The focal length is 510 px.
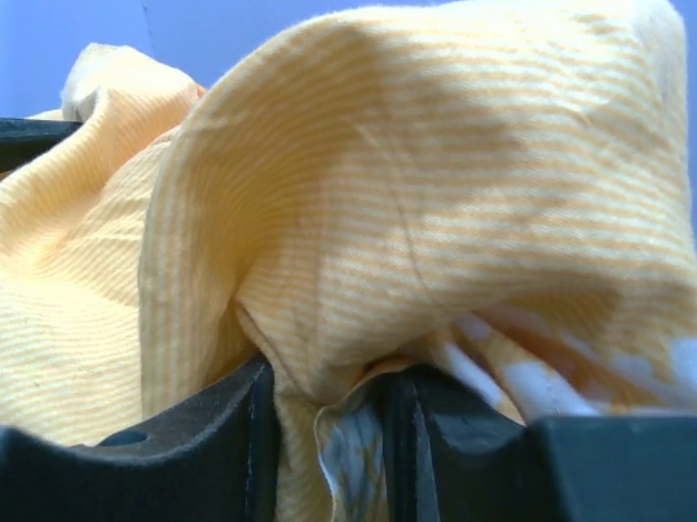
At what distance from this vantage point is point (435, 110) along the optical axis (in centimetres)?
10.3

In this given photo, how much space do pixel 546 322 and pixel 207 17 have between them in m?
0.722

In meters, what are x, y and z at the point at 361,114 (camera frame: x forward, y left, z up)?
(0.111, -0.003, 0.032)

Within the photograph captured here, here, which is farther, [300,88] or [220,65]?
[220,65]

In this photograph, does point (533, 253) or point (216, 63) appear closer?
point (533, 253)

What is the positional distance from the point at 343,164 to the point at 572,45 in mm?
54

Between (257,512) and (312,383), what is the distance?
0.030 meters

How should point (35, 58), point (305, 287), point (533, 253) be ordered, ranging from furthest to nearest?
point (35, 58), point (305, 287), point (533, 253)

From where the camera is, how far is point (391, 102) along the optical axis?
107 millimetres

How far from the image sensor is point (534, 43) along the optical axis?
0.343 ft

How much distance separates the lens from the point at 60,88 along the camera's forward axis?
0.687 meters

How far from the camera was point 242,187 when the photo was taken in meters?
0.122

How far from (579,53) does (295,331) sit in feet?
0.282

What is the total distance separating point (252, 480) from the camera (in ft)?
0.334

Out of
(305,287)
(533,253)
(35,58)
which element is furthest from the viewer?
(35,58)

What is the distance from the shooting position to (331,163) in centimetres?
11.9

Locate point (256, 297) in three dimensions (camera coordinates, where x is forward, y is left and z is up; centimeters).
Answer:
(12.8, 2.3, -0.9)

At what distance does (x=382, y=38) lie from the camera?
10.2 cm

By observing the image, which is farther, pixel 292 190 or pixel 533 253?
pixel 292 190

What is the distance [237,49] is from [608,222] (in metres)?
0.690

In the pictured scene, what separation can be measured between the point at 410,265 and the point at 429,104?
33 mm

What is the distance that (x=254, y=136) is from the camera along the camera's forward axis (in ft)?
0.379

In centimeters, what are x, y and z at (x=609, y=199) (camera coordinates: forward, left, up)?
(9.8, -5.1, 1.2)
